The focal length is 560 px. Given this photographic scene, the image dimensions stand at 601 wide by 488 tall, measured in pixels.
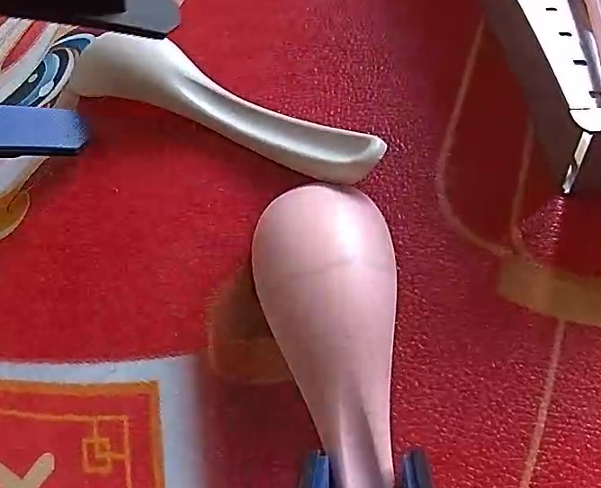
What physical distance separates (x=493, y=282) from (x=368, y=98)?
0.077 metres

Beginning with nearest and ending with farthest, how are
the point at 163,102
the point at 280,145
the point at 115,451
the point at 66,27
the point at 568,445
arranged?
the point at 568,445 < the point at 115,451 < the point at 280,145 < the point at 163,102 < the point at 66,27

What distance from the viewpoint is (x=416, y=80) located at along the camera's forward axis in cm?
18.3

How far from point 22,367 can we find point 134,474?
0.183 feet

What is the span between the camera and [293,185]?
0.558ft

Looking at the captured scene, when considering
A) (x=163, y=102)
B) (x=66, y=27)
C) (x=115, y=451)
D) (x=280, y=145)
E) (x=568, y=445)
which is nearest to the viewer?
(x=568, y=445)

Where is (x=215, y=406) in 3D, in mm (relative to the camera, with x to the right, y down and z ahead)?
(-23, 43, 142)

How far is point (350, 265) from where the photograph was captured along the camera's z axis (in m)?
0.133

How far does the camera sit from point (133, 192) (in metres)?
0.182

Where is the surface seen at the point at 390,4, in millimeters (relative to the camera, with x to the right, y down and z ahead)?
(33, -98, 206)

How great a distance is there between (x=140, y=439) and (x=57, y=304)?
5.6 cm

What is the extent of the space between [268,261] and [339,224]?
21mm

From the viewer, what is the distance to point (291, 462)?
0.430 feet

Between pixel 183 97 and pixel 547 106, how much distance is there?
0.387 feet

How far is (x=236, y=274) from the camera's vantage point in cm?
15.9

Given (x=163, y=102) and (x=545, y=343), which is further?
(x=163, y=102)

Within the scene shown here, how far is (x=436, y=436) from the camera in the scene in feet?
0.417

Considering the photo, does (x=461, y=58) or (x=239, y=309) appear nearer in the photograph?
(x=239, y=309)

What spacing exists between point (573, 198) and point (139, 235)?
0.135m

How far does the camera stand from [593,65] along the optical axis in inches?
6.83

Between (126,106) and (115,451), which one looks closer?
(115,451)

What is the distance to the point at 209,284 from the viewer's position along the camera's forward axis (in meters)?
0.160

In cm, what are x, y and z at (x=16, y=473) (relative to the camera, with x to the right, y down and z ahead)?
(-8.9, 6.6, 14.3)
